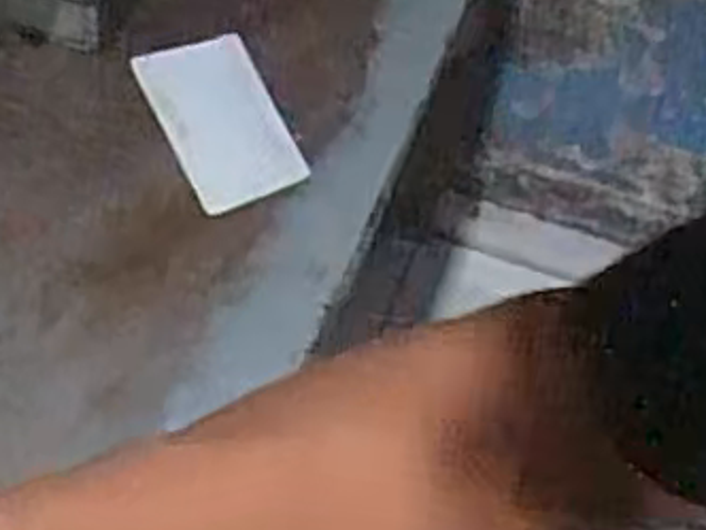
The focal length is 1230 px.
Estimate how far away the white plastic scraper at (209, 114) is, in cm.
88.5
